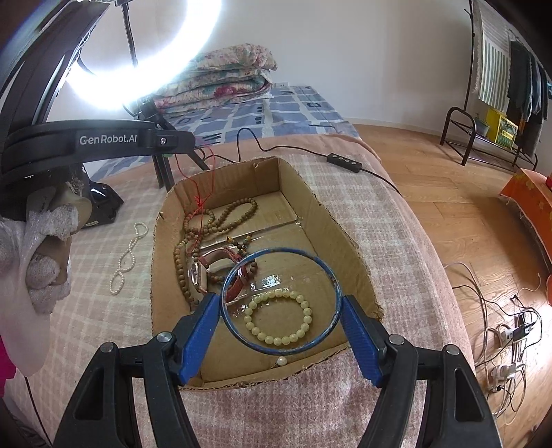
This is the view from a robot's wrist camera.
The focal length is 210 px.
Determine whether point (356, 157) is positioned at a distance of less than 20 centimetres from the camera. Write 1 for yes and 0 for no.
0
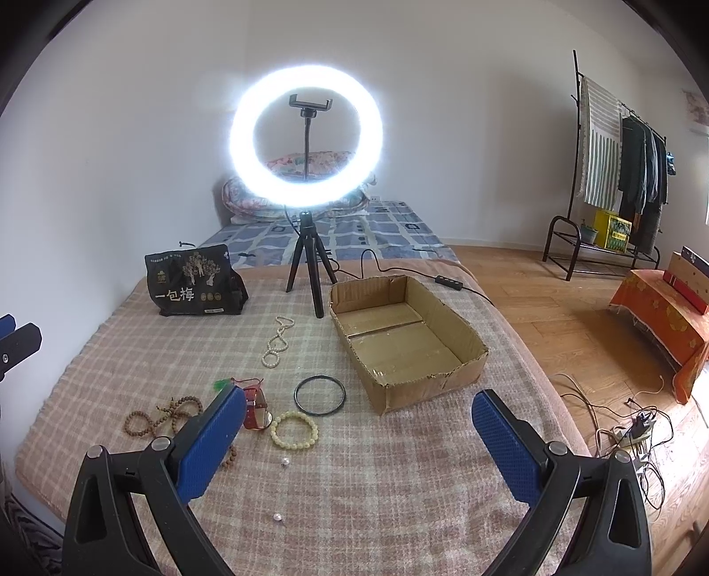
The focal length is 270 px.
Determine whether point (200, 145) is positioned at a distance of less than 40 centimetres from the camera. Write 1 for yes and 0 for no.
0
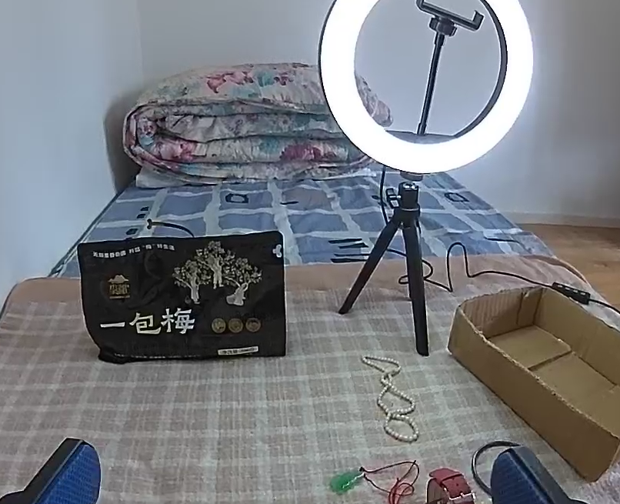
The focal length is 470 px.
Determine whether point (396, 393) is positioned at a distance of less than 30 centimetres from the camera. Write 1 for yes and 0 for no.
0
